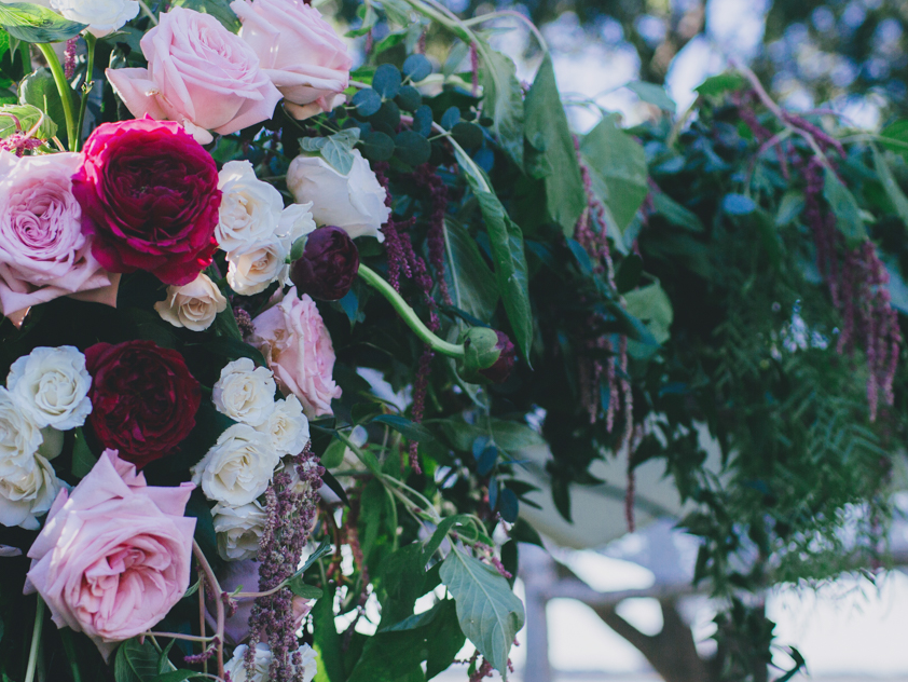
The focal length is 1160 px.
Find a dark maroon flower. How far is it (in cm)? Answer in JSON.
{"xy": [150, 200], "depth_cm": 59.6}
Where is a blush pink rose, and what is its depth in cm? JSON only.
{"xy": [112, 554], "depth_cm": 57.0}
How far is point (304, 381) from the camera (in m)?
0.684
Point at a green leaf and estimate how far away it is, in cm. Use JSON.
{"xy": [504, 256], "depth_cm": 74.1}
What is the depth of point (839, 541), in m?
1.089
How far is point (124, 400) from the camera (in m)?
0.606
